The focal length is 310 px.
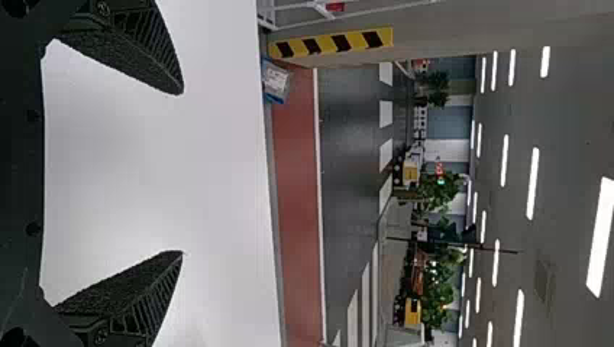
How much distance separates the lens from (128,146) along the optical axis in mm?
267

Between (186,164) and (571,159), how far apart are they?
5.17 m

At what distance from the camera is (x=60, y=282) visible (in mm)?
223

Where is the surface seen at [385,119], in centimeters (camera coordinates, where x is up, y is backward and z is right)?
(123.5, -729.9, 183.3)

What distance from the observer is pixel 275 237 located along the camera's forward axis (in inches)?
99.28

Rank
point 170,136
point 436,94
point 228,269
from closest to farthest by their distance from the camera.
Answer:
1. point 170,136
2. point 228,269
3. point 436,94

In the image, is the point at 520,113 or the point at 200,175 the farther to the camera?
the point at 520,113

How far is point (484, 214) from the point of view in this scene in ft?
32.60

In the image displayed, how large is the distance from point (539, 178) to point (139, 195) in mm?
6371

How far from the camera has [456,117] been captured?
13.59 meters

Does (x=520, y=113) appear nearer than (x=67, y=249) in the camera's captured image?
No

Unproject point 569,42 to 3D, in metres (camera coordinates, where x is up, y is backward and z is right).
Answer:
(0.842, -2.013, 1.702)

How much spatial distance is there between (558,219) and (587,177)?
40.85 inches

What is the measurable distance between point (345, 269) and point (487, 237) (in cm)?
703.8

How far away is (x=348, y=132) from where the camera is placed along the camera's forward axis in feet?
14.14

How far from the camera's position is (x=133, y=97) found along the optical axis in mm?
270

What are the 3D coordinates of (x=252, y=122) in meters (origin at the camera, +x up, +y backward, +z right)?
(0.070, -0.437, -0.076)

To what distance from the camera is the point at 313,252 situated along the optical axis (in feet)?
10.69

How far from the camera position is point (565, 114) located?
429.0 centimetres

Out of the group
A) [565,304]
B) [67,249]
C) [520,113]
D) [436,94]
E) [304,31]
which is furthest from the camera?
[436,94]

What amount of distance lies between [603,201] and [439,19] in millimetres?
2969

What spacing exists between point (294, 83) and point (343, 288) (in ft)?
9.60

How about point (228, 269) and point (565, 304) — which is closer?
point (228, 269)
